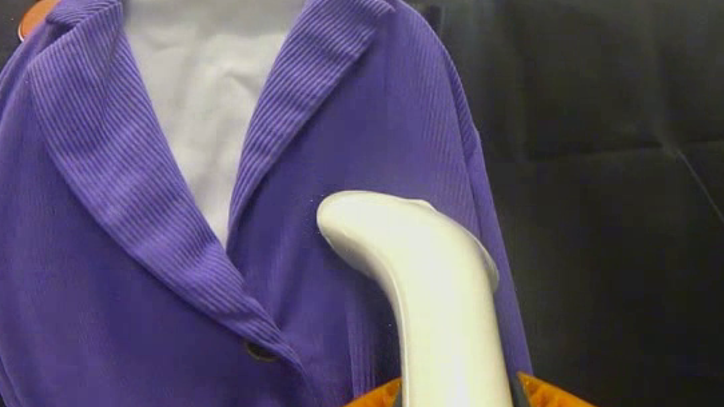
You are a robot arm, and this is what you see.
Question: Distance of the surface at (448, 251) from the lens (inches)?
Answer: 6

Question: Need depth of the surface at (123, 340) from the camera. Use inches.
Answer: 8

Question: camera to the surface at (104, 258) distance pls
Use inches.
Answer: 8

Question: Pick the nearer of the surface at (343, 299) and the surface at (489, 336).
Answer: surface at (489, 336)

Question: Depth-wise, the surface at (158, 76) or the surface at (715, 3): which comes first?
Answer: surface at (158, 76)

Question: How far would I have to move to get from the surface at (715, 3) to the surface at (343, 299) in a straight line (inches)?
Answer: 25

Question: how far is the surface at (489, 336) from the surface at (104, 258) in real life
Use inches.
Answer: 8

